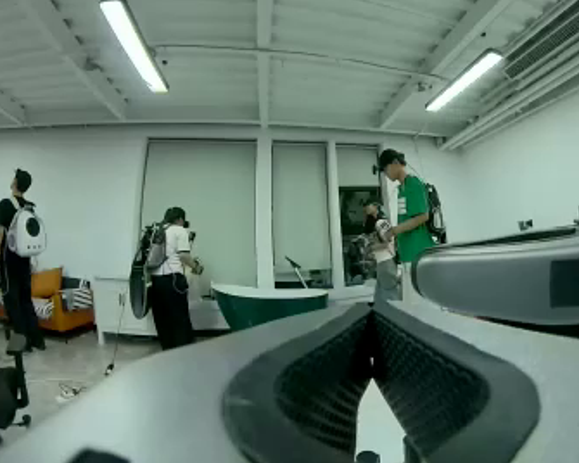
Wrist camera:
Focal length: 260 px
Question: What's the camera's distance to the surface at (301, 209)?
Answer: 12.2 feet

Question: Please estimate how far the surface at (517, 220) lies from the surface at (273, 235).
Answer: 11.3 feet

Question: For this image, determine the depth of the surface at (343, 158).
Answer: 12.5 feet

Question: I need to know which is nearer the camera, the surface at (436, 170) or the surface at (517, 220).
Answer: the surface at (517, 220)

